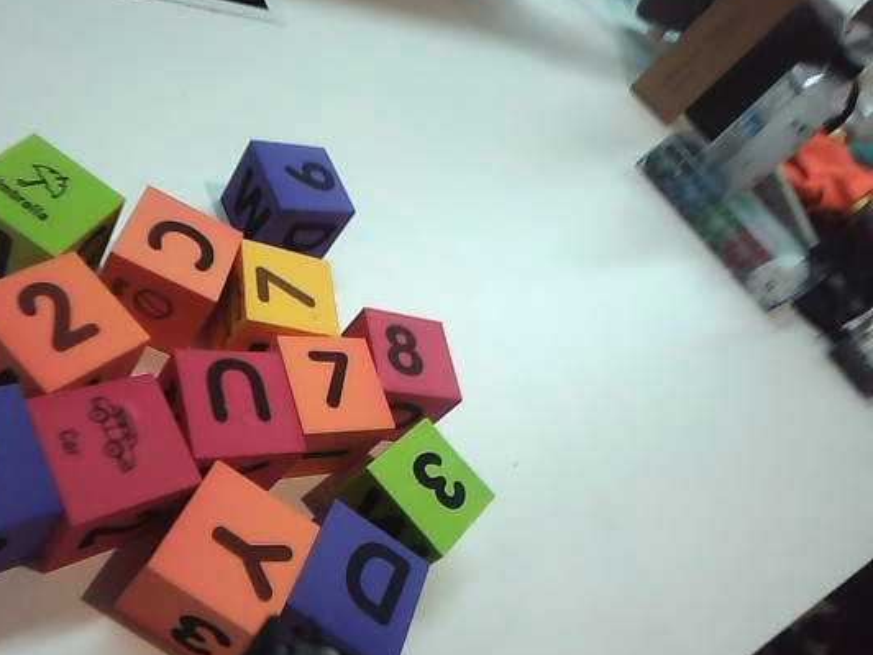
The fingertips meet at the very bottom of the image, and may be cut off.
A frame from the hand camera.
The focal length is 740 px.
[request] How far does the arm still need to advance before the fingertips are even with the orange block at x=225, y=567? (in centimetres) Reply in plain English.
[reply] The approach depth from the fingertips to the orange block at x=225, y=567 is about 13.2cm.
[request] The distance from the gripper fingertips to the green block at x=430, y=494 is what? (in centimetres) Reply in plain English.
[reply] From the end effector fingertips to the green block at x=430, y=494 it is 24.5cm.
[request] For the orange block at x=225, y=567, what's the left/right correction for the gripper? (in centimetres) Reply in plain English.
[reply] Seen from the wrist camera, the orange block at x=225, y=567 is offset from the fingertips by 4.1cm left.
